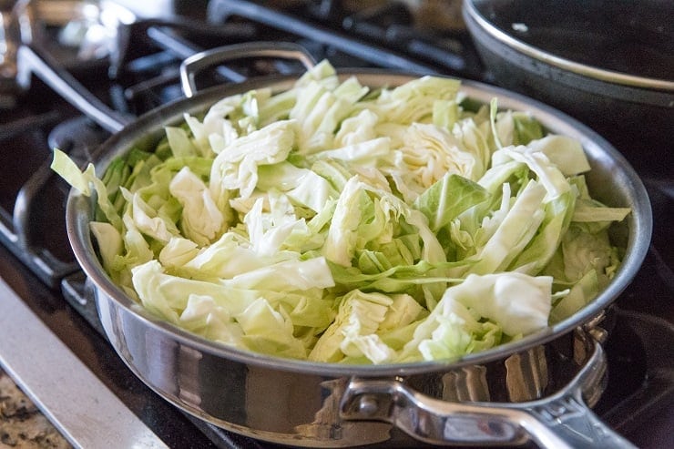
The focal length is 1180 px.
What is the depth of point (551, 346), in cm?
55.8
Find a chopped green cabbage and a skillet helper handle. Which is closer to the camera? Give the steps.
Chopped green cabbage: pixel (352, 225), depth ≈ 60.5 cm
Skillet helper handle: pixel (239, 54), depth ≈ 78.2 cm
Depths: 60.5 < 78.2
Answer: chopped green cabbage
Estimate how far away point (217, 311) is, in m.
0.57
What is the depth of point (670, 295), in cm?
68.3
